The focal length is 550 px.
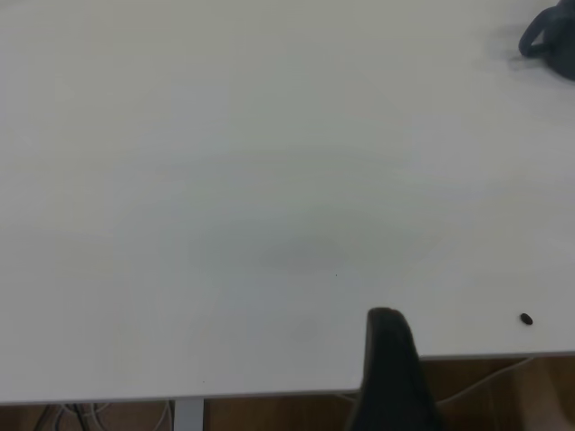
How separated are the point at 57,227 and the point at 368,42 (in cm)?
37.3

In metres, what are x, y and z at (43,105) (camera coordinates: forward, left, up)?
(0.581, 0.251, 0.114)

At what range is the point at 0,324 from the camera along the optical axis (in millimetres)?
481

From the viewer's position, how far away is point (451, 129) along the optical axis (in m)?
0.559

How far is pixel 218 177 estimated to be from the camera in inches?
21.26

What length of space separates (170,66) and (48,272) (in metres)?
0.250

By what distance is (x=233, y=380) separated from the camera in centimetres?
45.7

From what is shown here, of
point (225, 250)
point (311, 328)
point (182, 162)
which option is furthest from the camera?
point (182, 162)

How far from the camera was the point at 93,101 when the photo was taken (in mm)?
582

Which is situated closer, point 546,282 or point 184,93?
point 546,282

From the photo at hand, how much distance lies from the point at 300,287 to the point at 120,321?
157mm

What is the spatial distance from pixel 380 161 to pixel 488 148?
0.351 ft

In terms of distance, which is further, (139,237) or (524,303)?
(139,237)

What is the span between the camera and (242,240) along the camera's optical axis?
510mm

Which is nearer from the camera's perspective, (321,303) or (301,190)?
(321,303)

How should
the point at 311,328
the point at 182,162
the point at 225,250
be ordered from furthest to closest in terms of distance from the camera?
1. the point at 182,162
2. the point at 225,250
3. the point at 311,328

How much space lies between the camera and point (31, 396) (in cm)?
45.6

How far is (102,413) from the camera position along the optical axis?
1086mm

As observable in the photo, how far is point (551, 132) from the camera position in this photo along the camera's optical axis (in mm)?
554

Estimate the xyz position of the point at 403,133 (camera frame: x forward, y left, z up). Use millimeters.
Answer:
(558, -116, 82)

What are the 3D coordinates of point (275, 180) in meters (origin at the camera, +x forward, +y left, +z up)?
(0.537, 0.011, 0.034)

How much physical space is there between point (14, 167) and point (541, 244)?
0.502 metres

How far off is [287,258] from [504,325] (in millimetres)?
194
